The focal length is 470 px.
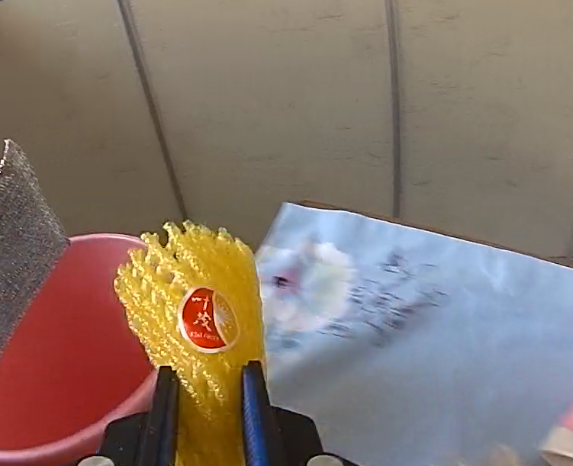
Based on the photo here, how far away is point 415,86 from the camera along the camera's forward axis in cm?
69.2

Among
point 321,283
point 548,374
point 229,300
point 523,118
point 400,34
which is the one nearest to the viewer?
point 229,300

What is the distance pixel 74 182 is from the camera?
0.850 meters

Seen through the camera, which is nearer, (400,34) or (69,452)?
(69,452)

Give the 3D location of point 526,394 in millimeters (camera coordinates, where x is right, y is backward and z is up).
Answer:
(146, -241, -91)

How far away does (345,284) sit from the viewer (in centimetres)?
32.4

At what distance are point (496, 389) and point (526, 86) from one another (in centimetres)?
59.3

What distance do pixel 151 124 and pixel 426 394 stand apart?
2.163ft

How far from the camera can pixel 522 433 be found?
0.223 meters

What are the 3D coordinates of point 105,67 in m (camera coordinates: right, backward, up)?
(-0.287, -0.698, 0.277)

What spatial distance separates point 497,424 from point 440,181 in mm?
617

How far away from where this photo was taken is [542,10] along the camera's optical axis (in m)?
0.583

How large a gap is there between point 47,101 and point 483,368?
2.591ft

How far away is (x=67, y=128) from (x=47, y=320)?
492 mm

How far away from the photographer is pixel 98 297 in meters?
0.415

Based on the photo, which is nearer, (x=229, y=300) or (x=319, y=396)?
(x=229, y=300)

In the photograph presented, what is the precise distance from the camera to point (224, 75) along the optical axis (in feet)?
2.310

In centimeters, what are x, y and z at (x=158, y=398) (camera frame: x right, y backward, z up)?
(-2.8, -9.8, -3.7)

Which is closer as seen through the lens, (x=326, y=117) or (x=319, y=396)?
(x=319, y=396)

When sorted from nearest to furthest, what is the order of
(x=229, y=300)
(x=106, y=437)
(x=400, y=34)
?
(x=106, y=437) < (x=229, y=300) < (x=400, y=34)

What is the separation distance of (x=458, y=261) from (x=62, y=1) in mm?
681

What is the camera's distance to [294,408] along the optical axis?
254mm

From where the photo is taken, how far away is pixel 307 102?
72.6 centimetres
